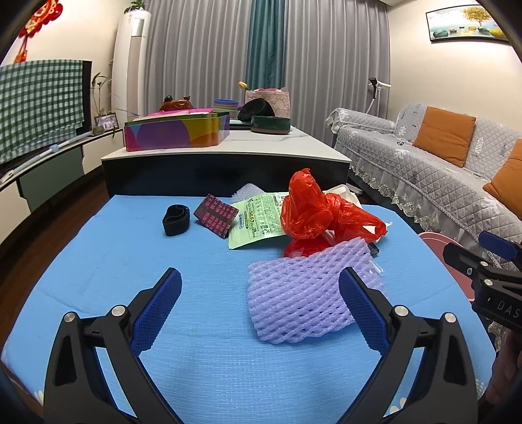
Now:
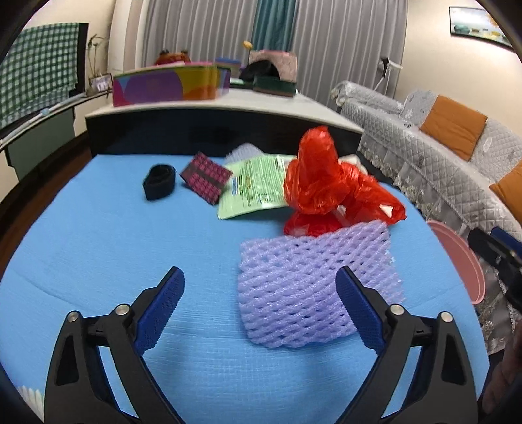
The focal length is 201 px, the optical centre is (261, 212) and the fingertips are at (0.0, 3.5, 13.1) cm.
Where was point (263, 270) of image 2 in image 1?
[266, 282]
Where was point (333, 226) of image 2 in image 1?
[323, 247]
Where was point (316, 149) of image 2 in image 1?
[301, 187]
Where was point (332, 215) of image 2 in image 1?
[322, 238]
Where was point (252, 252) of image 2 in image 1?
[257, 271]
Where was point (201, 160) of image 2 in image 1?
[211, 200]
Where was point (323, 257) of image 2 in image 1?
[312, 270]
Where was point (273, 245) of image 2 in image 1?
[273, 264]
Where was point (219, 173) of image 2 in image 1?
[227, 211]
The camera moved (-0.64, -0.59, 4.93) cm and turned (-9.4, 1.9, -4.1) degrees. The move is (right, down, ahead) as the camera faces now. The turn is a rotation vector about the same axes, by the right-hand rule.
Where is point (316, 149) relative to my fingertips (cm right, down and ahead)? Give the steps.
In image 1: (301, 187)
Lens distortion: too large to triangulate
Depth: about 15.7 cm
Right of the camera: about 4.6 cm
Down from the camera: about -5.3 cm
Offset = (right, down, depth) - fingertips = (4.6, -5.3, 15.7) - (0.0, 3.5, 13.1) = (4.6, -8.8, 2.6) cm
Between the fingers? no
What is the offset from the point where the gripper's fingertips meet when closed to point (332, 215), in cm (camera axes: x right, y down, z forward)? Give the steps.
In image 1: (322, 238)
Lens distortion: small
With the camera's turn undone = (322, 238) rotated by (9.4, -1.9, 4.1) degrees = (313, 209)
Disparity in x = 313 - 332 = -19 px
Pixels from centre = 313 - 261 = 52 px
Depth = (focal length * move right - pixels from centre * move ahead) / disparity = (201 * (-0.64) - 52 * 4.93) / (-19) = (-128.64 - 256.36) / (-19) = -385 / (-19) = 20.3 cm
Right of the camera: about 7.5 cm
Down from the camera: about 0.3 cm
Offset = (right, down, depth) - fingertips = (7.5, 0.3, 20.3) - (0.0, 3.5, 13.1) = (7.5, -3.2, 7.2) cm
Between the fingers? no
